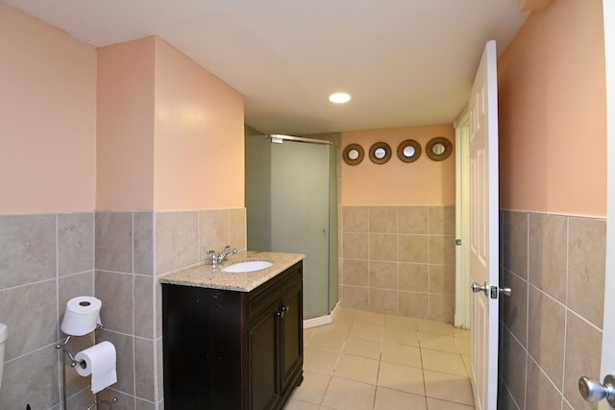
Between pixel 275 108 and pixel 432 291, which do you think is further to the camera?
pixel 432 291

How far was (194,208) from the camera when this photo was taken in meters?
1.57

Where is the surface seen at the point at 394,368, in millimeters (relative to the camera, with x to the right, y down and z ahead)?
(670, 1259, 2074)

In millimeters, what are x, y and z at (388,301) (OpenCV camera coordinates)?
(925, 1095, 3066)

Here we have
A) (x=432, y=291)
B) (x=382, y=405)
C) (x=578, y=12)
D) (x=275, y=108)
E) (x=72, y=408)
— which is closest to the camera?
(x=578, y=12)

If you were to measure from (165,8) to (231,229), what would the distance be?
4.11 ft

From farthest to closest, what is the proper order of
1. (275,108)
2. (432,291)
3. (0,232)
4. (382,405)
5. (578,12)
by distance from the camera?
1. (432,291)
2. (275,108)
3. (382,405)
4. (0,232)
5. (578,12)

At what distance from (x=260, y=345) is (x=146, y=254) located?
74cm

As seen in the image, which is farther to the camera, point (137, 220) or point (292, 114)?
point (292, 114)

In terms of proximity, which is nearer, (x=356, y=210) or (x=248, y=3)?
(x=248, y=3)

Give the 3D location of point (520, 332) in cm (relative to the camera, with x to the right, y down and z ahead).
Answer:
(97, 58, 123)

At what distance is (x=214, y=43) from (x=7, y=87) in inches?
34.8

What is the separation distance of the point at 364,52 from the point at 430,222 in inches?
79.7

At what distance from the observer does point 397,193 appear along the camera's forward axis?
303 cm

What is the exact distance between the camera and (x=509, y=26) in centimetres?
125

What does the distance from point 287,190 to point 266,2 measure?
174 centimetres

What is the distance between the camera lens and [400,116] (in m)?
2.61

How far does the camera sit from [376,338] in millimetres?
2527

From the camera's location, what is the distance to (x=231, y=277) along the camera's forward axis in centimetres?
139

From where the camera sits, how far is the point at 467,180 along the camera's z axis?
263 cm

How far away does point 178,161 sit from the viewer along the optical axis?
1.46m

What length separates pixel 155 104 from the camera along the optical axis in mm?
1329

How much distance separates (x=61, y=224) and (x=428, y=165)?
301cm
